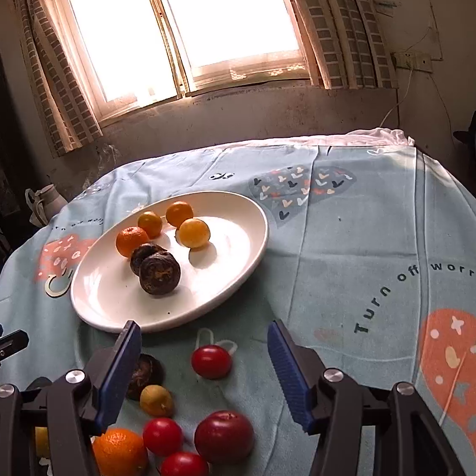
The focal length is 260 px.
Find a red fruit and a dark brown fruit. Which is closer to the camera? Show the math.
Red fruit: pixel (225, 438), depth ~ 13.1 cm
Dark brown fruit: pixel (159, 270), depth ~ 27.3 cm
Comparison: 13.1 < 27.3
Answer: red fruit
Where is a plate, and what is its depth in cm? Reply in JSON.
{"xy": [107, 295], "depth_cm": 30.8}
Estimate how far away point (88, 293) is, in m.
0.305
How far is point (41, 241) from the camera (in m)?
0.488
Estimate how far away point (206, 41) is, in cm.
79.9
